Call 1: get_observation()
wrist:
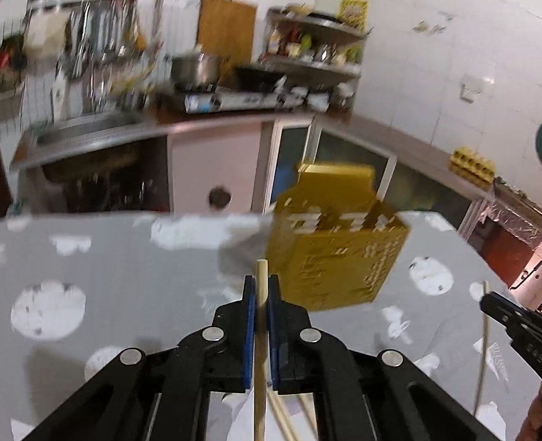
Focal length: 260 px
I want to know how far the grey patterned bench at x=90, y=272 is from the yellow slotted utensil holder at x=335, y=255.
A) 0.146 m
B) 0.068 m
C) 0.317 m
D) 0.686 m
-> C)
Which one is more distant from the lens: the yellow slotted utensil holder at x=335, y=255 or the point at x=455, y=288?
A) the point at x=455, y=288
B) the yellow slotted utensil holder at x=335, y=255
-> A)
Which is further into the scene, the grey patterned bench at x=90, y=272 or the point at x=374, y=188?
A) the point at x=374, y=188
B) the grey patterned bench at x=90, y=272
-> A)
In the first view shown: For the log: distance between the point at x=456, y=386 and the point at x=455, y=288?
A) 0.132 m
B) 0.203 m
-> B)
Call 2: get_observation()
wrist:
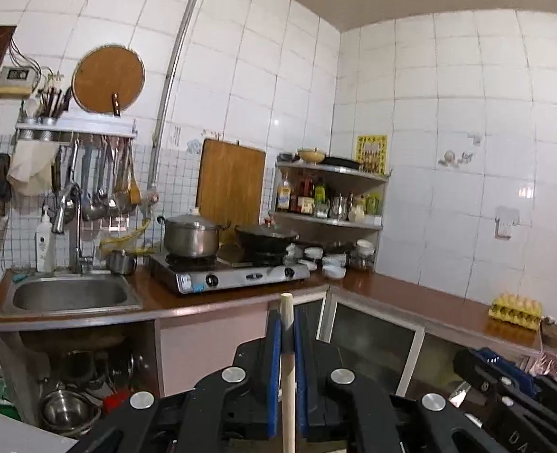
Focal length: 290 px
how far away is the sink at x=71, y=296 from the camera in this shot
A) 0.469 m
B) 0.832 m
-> B)
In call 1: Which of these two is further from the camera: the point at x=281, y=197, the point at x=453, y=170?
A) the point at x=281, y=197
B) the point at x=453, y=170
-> B)
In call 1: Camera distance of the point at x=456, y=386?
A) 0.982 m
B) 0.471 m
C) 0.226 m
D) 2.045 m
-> C)
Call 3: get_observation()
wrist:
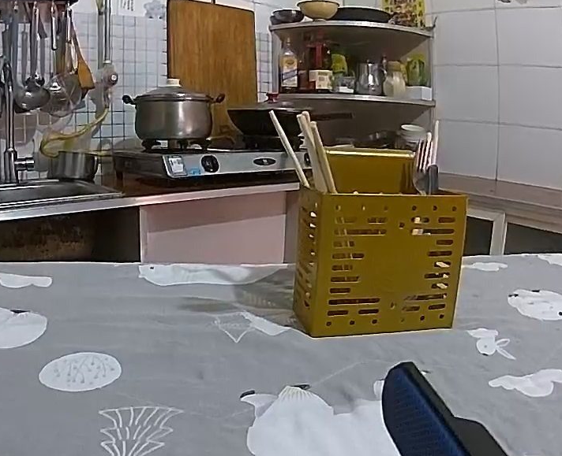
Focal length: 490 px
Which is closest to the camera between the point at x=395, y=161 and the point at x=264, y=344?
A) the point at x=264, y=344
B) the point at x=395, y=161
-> A)
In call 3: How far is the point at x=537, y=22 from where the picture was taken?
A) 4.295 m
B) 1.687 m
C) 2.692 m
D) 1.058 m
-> B)
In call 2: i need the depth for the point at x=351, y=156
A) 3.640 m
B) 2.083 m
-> B)
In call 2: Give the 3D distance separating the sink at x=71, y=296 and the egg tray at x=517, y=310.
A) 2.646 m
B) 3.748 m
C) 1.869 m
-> C)
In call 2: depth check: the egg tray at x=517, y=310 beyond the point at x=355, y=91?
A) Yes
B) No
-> B)
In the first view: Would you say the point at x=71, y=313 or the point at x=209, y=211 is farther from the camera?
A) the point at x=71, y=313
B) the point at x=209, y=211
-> B)
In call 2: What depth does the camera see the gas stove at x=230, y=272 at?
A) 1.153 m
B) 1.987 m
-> A)
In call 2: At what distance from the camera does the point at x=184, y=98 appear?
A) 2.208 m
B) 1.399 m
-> B)
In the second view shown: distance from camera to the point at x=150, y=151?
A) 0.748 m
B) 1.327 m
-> B)
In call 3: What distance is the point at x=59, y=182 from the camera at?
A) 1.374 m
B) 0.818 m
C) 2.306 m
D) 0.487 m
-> A)
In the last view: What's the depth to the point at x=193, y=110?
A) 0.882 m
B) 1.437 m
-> B)
